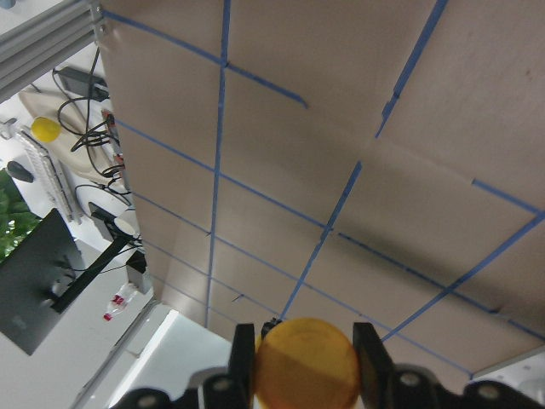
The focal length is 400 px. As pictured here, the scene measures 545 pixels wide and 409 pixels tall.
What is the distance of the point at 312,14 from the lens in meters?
0.455

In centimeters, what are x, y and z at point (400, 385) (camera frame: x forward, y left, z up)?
(11.0, -3.5, -5.0)

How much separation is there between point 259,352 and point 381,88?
0.409m

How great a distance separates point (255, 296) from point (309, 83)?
0.719m

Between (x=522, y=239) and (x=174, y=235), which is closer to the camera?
(x=522, y=239)

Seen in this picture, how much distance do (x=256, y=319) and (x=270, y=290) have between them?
0.791 feet

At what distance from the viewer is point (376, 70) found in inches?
18.51

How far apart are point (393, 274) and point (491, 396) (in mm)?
675

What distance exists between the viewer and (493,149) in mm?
477

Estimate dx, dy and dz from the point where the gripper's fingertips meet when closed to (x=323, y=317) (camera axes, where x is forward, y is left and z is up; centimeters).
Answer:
(85.0, -11.5, -22.7)

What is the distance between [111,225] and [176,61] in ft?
2.972

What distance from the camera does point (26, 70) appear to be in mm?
594

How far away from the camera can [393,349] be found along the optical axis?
3.182ft

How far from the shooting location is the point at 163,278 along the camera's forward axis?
1.311m

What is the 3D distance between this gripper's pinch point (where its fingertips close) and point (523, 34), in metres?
0.386

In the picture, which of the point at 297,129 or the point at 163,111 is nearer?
the point at 297,129

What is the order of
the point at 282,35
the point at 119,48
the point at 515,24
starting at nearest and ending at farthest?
the point at 515,24 < the point at 282,35 < the point at 119,48

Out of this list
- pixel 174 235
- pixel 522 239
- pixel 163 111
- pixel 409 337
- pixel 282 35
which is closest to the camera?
pixel 282 35

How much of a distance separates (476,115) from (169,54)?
430 mm

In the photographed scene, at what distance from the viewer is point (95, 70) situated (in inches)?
33.57

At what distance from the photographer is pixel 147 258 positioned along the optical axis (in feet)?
4.089

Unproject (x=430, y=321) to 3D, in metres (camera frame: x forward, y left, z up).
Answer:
(0.812, -0.323, -0.238)

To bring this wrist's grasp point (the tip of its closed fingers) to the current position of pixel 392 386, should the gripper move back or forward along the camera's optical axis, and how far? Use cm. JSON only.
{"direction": "back", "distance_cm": 5.0}

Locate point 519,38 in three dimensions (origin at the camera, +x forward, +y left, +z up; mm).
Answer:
(382, -240, 163)

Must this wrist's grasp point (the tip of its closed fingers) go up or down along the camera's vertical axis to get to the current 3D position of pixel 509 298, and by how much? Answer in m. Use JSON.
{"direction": "down", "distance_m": 0.095}

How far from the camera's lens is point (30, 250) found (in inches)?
42.68

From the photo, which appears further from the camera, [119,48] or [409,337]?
[409,337]
